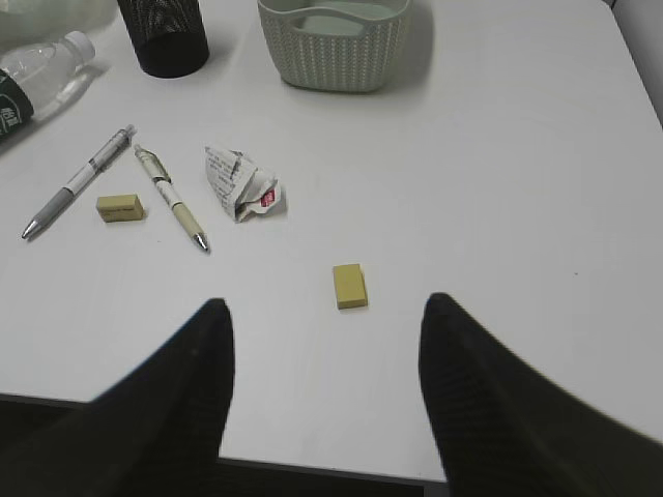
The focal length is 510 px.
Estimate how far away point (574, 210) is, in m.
0.43
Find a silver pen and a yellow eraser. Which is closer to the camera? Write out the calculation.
Silver pen: pixel (120, 140), depth ≈ 48.2 cm
Yellow eraser: pixel (348, 276), depth ≈ 38.0 cm
Compare the depths: 38.0 < 48.2
Closer to the camera: yellow eraser
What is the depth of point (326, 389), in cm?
33.9
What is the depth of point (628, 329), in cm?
36.2
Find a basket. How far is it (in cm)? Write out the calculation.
Pixel: (329, 46)
Edge pixels: (268, 46), (403, 46)
Size in the image = 403 - 268 = 135 px
Physical size ≈ 13.2 cm
Depth = focal length · physical size / size in the image = 510 · 13.2 / 135 = 49.9 cm
